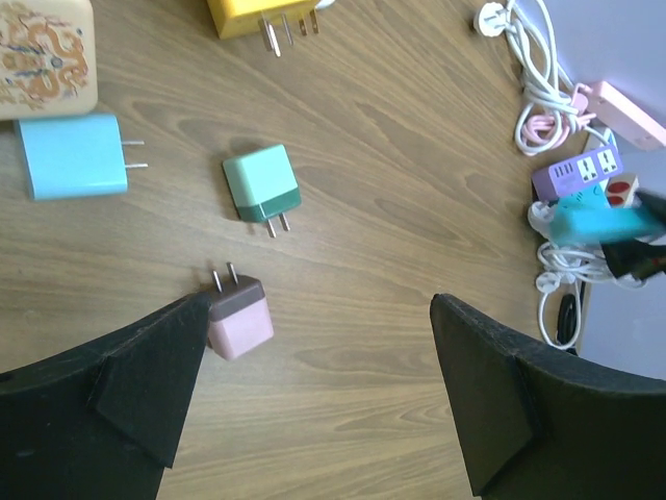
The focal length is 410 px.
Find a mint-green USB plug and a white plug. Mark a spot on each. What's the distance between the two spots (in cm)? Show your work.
Mint-green USB plug: at (260, 176), depth ≈ 26.7 cm
White plug: at (491, 21), depth ≈ 43.9 cm
Gap in the image plane ≈ 29.9 cm
Depth gap = 43.9 - 26.7 = 17.2 cm
Distance = √(gap in the image plane² + depth gap²) = √(29.9² + 17.2²) = 34.5 cm
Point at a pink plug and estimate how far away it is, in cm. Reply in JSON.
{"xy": [239, 317], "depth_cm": 26.7}
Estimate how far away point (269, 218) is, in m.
0.275
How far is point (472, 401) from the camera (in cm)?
10.8
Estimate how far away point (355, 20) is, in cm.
34.2
